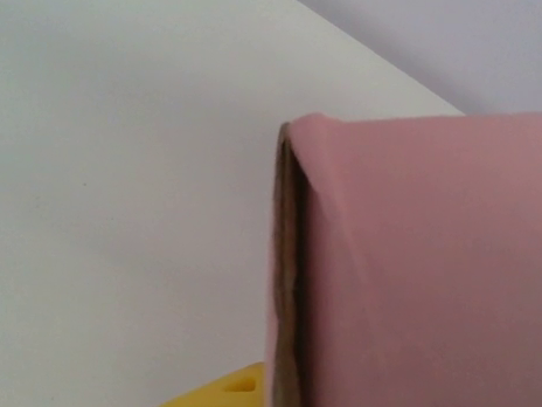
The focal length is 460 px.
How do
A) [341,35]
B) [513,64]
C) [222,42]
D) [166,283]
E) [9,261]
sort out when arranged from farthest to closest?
[513,64] > [341,35] > [222,42] > [166,283] > [9,261]

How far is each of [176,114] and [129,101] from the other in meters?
0.032

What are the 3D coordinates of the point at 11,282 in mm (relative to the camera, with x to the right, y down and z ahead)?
(-128, 39, 229)

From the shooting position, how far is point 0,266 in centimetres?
23.0

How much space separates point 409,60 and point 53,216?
1.409ft

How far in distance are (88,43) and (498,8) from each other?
396 millimetres

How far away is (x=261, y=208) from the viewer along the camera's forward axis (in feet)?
1.050

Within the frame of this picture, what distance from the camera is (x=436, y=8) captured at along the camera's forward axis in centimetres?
48.0

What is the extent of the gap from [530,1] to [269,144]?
0.320 m

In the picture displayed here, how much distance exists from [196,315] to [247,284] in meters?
0.039

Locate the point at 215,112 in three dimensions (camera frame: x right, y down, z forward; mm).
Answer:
(-40, -65, 336)

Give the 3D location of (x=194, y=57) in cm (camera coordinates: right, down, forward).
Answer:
(-5.7, -10.9, 34.9)

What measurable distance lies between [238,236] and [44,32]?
0.178 metres

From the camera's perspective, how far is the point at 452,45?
0.509m

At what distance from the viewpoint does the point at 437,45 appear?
513 mm

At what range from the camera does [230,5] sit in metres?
0.393

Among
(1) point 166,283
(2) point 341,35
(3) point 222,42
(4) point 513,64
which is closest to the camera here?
(1) point 166,283

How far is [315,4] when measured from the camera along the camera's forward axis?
1.583 feet

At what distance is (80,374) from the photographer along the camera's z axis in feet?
0.739

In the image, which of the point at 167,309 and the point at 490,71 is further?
the point at 490,71

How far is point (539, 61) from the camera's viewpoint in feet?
1.632

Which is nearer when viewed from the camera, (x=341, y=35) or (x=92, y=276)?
(x=92, y=276)

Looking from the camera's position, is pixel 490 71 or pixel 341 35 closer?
pixel 341 35
